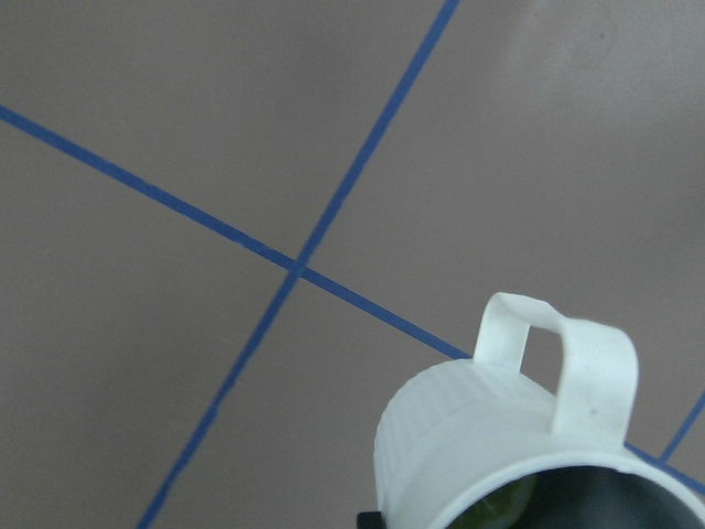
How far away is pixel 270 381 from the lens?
17.00 inches

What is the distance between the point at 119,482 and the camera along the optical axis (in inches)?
17.03

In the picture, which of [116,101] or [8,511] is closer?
[116,101]

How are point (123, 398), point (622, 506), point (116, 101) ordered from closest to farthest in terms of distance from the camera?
point (622, 506)
point (116, 101)
point (123, 398)

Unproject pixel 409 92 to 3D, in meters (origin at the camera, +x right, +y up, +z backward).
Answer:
(0.044, 0.138, -0.402)

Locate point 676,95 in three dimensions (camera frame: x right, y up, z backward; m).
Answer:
(0.271, 0.144, -0.426)

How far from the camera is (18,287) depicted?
0.40 metres

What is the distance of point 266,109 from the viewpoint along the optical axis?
1.286 feet

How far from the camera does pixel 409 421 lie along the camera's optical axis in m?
0.17

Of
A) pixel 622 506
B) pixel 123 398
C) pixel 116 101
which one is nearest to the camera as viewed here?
pixel 622 506

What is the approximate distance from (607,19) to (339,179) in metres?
0.25

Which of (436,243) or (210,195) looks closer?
(210,195)

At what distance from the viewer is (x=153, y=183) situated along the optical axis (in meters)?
0.39

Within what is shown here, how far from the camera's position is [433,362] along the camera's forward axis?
446 millimetres

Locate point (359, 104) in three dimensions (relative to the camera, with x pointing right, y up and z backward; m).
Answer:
(0.005, 0.127, -0.399)

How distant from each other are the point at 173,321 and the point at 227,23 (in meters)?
0.23

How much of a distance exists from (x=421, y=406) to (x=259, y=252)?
261mm

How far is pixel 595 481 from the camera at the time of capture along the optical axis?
0.16 m

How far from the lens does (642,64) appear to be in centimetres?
41.8

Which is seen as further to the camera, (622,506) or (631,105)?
(631,105)

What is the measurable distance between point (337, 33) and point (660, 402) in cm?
43.7

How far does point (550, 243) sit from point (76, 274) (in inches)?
15.20

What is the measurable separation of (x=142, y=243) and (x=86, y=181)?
0.06m
